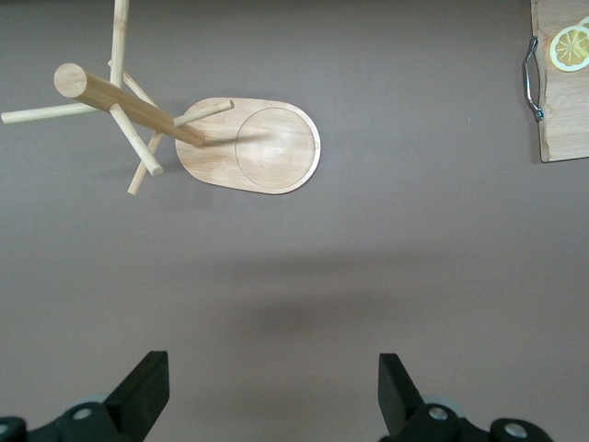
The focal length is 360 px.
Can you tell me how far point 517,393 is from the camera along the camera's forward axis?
1.828 ft

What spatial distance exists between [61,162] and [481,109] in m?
0.644

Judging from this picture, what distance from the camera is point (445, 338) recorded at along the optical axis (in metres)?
0.554

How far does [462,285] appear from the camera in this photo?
0.545 m

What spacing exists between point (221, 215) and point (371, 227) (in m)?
0.230

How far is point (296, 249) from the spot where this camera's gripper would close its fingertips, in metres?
0.387

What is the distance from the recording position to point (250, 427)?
0.582 metres

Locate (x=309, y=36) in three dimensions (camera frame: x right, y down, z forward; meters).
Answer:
(0.018, -0.276, 0.519)

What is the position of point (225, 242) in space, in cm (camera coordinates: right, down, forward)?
(-11.2, 2.7, 55.4)

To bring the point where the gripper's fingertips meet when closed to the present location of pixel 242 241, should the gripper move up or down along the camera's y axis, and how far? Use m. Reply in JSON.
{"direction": "up", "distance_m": 0.036}

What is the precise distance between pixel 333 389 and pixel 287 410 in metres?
0.083

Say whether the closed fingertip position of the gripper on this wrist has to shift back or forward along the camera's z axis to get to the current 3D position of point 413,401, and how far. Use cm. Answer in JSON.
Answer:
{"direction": "back", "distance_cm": 5.0}

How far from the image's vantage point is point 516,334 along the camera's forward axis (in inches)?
21.58

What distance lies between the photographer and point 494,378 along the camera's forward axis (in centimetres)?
55.6

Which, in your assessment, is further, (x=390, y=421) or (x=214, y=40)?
(x=214, y=40)

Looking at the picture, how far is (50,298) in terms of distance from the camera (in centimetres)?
57.5

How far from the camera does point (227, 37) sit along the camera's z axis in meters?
0.525

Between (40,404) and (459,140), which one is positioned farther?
(40,404)

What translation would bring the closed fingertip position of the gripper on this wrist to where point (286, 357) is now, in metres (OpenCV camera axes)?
(-0.007, 0.149, 0.404)

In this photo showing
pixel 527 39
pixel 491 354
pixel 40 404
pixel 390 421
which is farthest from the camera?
pixel 40 404

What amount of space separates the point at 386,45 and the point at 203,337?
0.525 meters

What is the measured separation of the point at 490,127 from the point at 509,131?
1.08 inches

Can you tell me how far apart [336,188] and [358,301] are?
0.586 ft

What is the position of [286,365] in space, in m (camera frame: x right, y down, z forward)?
(-0.017, 0.224, 0.569)

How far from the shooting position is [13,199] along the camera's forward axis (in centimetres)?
56.1

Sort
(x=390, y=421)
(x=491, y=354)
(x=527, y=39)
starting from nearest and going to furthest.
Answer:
(x=390, y=421) → (x=527, y=39) → (x=491, y=354)
